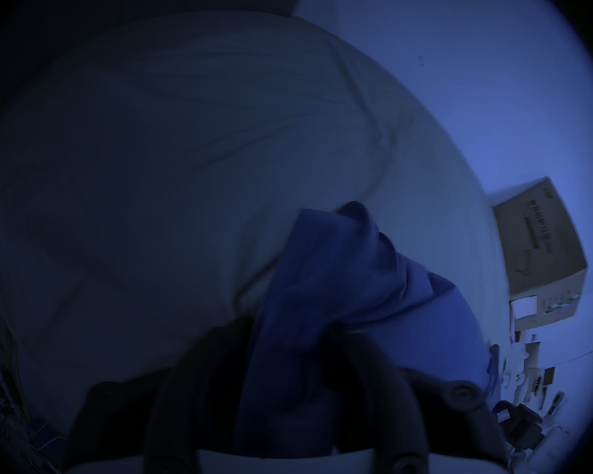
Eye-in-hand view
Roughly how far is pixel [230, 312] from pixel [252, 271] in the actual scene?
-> 0.022 m
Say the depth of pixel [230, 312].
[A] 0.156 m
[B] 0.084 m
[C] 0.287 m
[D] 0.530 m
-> B
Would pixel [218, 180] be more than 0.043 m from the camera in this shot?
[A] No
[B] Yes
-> B
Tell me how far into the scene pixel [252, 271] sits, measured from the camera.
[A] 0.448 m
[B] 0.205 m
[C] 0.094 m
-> C
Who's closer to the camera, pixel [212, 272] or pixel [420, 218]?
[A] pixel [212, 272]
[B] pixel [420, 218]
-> A
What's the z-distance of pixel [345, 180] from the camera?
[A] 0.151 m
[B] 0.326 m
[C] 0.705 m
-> A
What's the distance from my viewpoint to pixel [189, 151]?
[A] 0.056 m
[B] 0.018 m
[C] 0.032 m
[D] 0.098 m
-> D
